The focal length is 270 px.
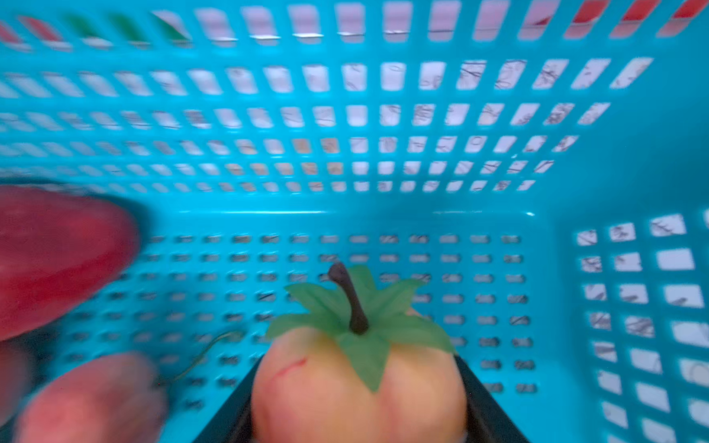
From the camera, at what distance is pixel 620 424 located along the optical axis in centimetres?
10.0

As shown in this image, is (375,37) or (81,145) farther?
(81,145)

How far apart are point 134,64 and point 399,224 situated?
0.370ft

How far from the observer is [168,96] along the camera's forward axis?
0.277 ft

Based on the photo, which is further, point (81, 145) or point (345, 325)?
point (81, 145)

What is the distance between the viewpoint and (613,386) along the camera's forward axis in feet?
0.34

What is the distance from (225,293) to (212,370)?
0.108 ft

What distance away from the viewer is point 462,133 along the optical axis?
3.67 inches

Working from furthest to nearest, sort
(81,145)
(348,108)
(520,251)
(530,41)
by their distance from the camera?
1. (520,251)
2. (81,145)
3. (348,108)
4. (530,41)

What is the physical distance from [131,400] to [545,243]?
188 millimetres

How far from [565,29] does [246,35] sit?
3.04 inches

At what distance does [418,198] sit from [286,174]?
0.06 m

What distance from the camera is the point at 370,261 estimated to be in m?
0.14

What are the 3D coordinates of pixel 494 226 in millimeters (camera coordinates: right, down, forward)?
(70, 2, 134)

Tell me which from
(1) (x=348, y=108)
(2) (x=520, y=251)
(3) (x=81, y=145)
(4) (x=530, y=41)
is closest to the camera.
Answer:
(4) (x=530, y=41)

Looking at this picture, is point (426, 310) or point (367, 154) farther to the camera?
point (426, 310)

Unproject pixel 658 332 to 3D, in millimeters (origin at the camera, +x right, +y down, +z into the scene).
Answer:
(103, 35, 89)

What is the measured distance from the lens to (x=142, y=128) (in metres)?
0.10

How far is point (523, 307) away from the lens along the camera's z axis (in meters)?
0.13

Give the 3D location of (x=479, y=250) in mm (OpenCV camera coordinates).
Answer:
(62, 13, 133)

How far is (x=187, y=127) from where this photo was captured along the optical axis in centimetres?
9.6

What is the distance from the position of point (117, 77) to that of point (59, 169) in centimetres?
7.7

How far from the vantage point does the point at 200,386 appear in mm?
130
